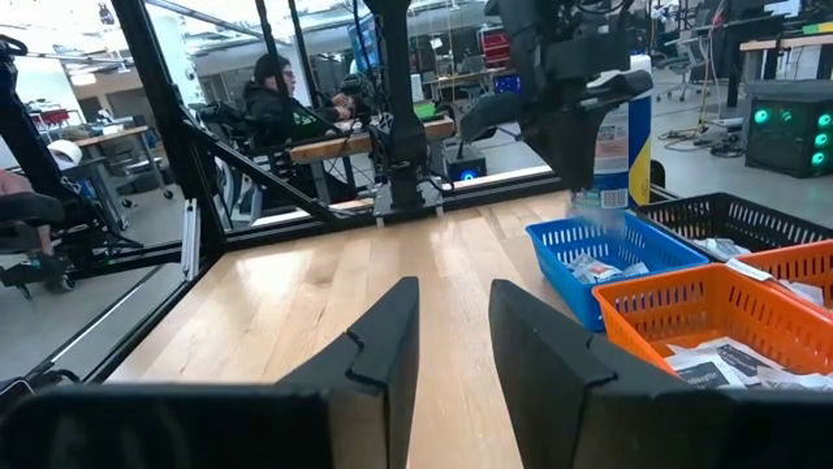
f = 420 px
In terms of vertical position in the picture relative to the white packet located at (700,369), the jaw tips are further up.
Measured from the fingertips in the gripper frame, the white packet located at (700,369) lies 198 millimetres to the right, 144 millimetres down and 158 millimetres forward.
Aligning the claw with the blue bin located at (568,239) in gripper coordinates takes 170 millimetres to the right and 125 millimetres down.
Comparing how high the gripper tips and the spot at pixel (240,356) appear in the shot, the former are higher.
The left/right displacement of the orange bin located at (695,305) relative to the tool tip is 231 millimetres to the right.
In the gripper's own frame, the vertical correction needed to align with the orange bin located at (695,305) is 128 millimetres down.
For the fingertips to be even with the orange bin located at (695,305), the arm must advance 223 millimetres.
